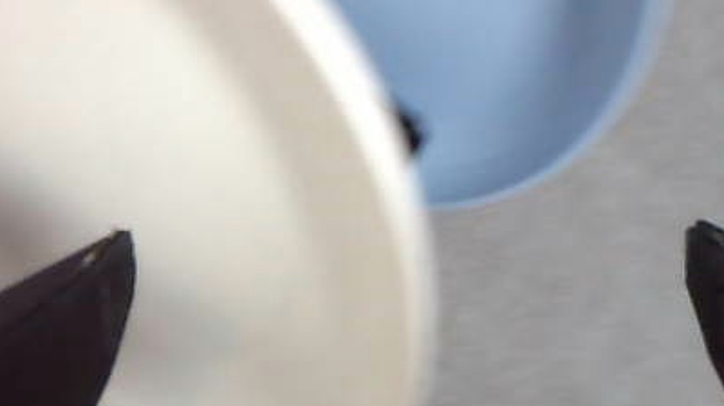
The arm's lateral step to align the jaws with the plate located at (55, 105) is 9cm to the left.
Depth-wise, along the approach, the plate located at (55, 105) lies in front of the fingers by 9cm.
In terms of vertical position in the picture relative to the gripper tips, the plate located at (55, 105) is further up.
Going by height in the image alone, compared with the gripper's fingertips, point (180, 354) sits lower.
